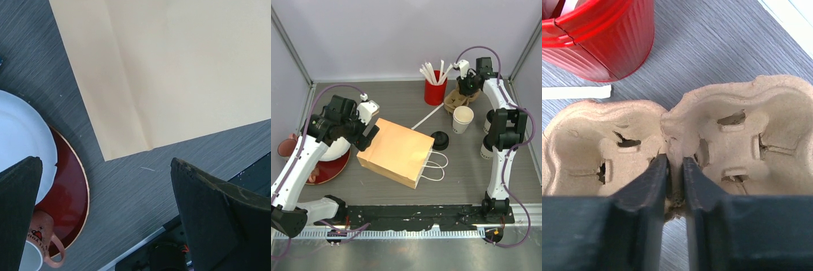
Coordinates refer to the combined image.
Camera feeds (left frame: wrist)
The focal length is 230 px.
Straight-line distance, gripper fingertips to the red plate located at (69, 195)? A rough figure will do.
28 cm
